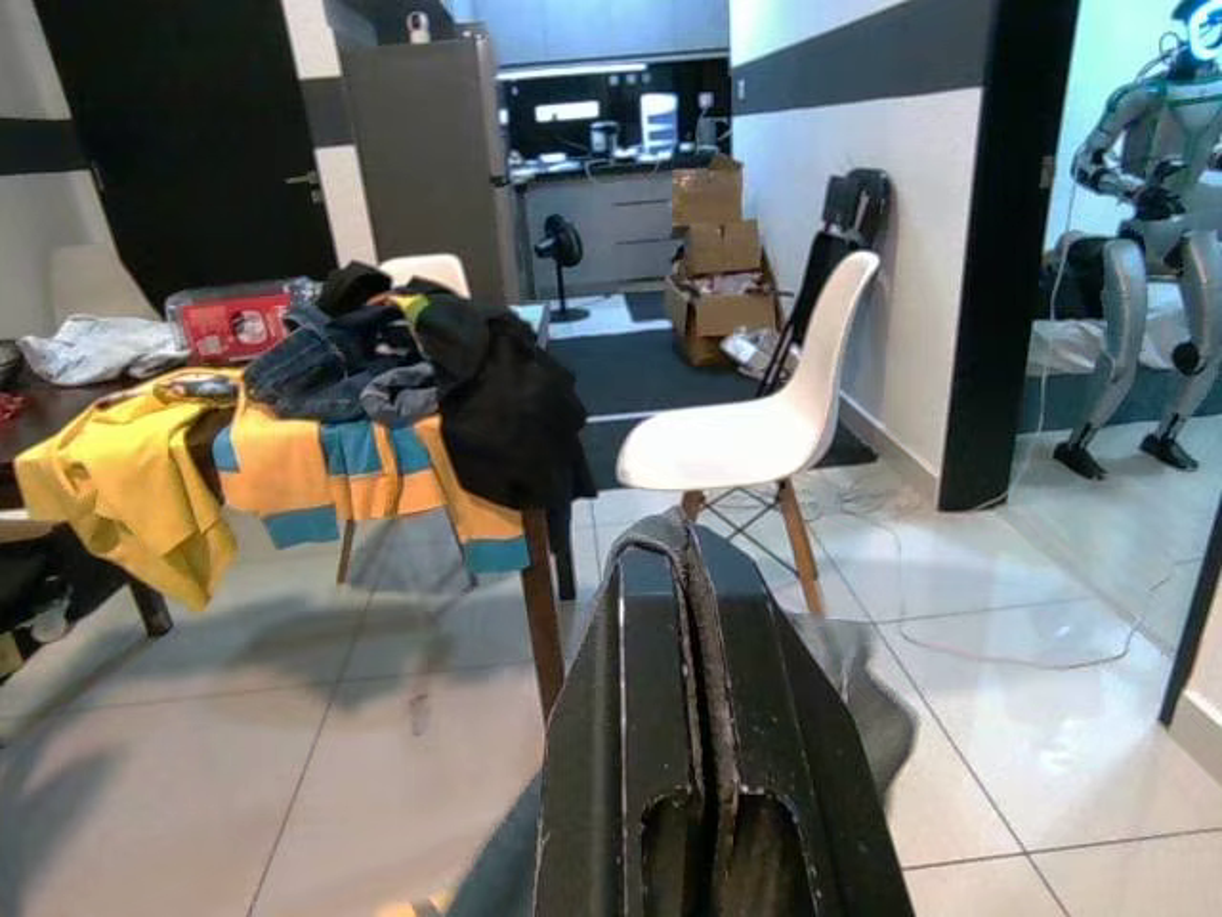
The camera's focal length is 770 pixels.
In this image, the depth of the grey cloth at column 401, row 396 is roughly 95.2 centimeters.
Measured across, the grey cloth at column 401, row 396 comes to 9.2 centimeters.
